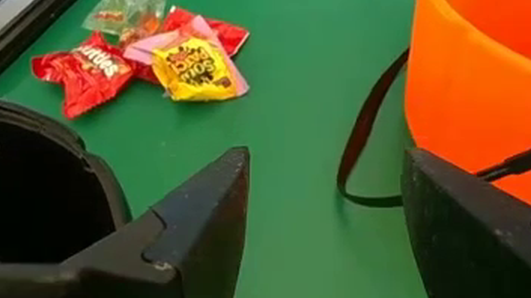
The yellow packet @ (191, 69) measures 5.7 centimetres across.
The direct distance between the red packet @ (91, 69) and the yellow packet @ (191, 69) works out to 8.2 centimetres.
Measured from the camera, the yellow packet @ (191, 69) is 36.7 centimetres away.
